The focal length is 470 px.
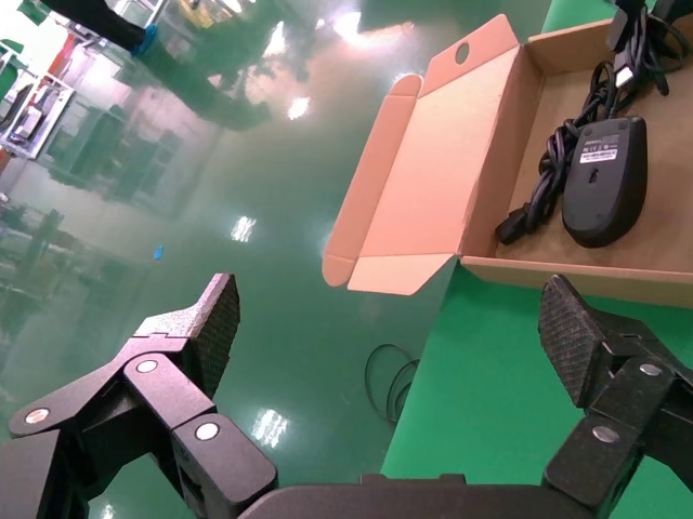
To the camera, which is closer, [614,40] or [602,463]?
[602,463]

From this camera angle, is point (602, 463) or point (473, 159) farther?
point (473, 159)

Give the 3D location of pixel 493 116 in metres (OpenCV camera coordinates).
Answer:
(0.144, -0.141, 0.458)

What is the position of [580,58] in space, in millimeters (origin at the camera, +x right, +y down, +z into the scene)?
(227, -195, 449)

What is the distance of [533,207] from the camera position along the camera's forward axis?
42.2cm

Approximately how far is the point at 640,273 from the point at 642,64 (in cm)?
19.2

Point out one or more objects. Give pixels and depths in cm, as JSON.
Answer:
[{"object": "small black oval mouse", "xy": [605, 180], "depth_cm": 36.0}]

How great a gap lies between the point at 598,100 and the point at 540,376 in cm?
25.1

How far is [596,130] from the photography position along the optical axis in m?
0.377

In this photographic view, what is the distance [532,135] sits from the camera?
1.542 feet

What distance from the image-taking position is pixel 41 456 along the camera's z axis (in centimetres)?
8.5

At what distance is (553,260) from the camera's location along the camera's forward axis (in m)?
0.407

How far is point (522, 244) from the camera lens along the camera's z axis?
43.3 centimetres

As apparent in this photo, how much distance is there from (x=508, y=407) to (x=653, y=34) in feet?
1.096

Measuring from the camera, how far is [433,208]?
1.579 feet

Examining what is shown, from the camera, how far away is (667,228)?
0.358 m

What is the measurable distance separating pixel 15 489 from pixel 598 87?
1.614 ft

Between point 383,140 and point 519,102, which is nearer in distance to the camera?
point 519,102
